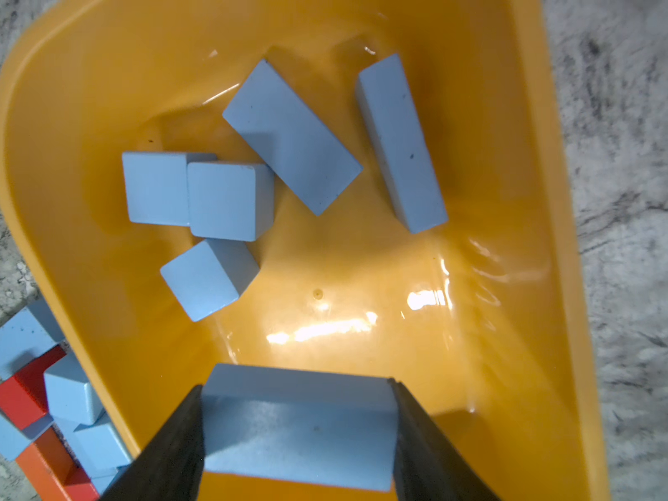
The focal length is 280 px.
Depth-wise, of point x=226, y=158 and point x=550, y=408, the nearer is point x=550, y=408.
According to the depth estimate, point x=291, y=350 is 0.163 m from the camera.
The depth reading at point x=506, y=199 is 0.095 m.
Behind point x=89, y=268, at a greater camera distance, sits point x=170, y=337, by 0.031 m.
